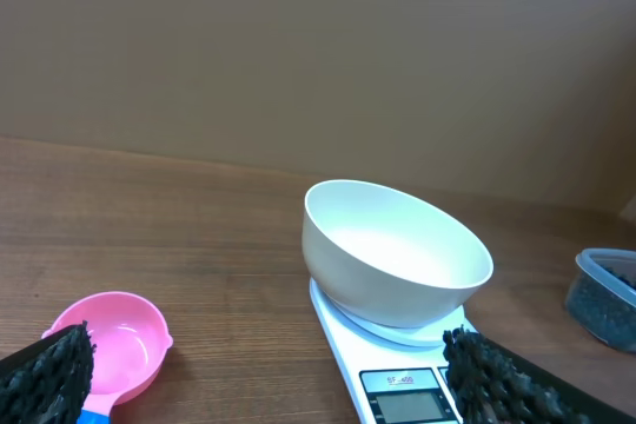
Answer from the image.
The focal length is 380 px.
Q: distance gripper fingertips→the scale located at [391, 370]?
1) 0.168 m
2) 0.329 m
3) 0.235 m
4) 0.120 m
A: 3)
Q: How much does the wrist need to advance for the fingertips to be even with the bowl located at [397, 259]?
1) 0.269 m
2) 0.517 m
A: 1)
Q: Determine the left-right offset of the bowl located at [397, 259] from the fingertips.
1) 0.125 m to the right
2) 0.125 m to the left
A: 1)
